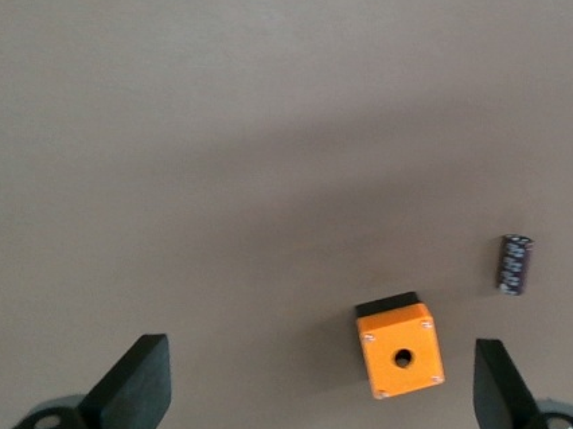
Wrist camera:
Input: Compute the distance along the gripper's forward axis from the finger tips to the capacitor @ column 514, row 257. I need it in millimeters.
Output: approximately 390mm
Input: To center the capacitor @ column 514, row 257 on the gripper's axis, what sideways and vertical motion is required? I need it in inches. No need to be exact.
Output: right by 7in / down by 4in
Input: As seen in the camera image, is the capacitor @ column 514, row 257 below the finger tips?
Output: no
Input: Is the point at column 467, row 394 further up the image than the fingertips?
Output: no
